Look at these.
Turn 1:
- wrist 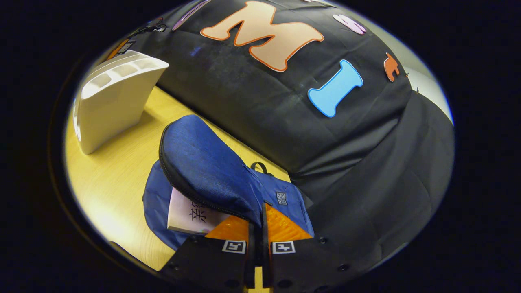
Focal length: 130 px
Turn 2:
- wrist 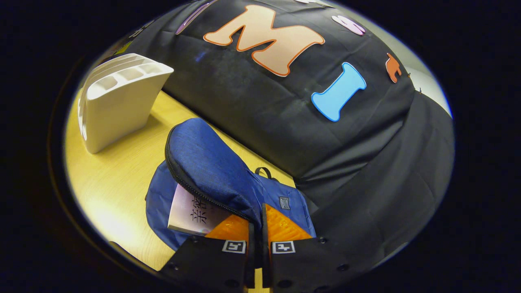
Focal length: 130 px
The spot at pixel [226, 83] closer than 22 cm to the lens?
No.
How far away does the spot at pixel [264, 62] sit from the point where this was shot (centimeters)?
35.6 cm.
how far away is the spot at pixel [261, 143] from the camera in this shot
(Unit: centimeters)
53.3 cm.
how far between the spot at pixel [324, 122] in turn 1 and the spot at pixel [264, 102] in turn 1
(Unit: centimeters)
26.1 cm.
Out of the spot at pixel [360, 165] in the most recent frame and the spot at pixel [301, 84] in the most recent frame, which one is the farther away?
The spot at pixel [360, 165] in the most recent frame.
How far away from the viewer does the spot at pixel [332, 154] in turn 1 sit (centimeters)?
57.3 cm.
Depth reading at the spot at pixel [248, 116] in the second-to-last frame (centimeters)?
47.1 cm.
